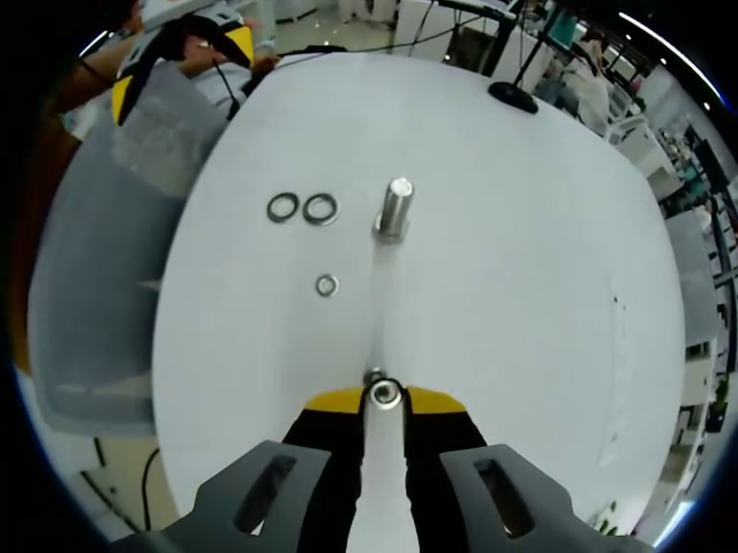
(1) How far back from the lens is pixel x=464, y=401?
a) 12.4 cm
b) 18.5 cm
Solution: b) 18.5 cm
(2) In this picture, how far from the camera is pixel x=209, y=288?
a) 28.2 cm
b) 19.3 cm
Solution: b) 19.3 cm
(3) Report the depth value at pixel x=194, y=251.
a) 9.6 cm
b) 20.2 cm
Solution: b) 20.2 cm
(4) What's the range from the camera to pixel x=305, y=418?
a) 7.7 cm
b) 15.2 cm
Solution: a) 7.7 cm
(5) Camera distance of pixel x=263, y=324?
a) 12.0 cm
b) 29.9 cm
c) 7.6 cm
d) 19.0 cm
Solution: d) 19.0 cm
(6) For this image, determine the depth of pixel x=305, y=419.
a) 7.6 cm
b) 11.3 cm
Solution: a) 7.6 cm
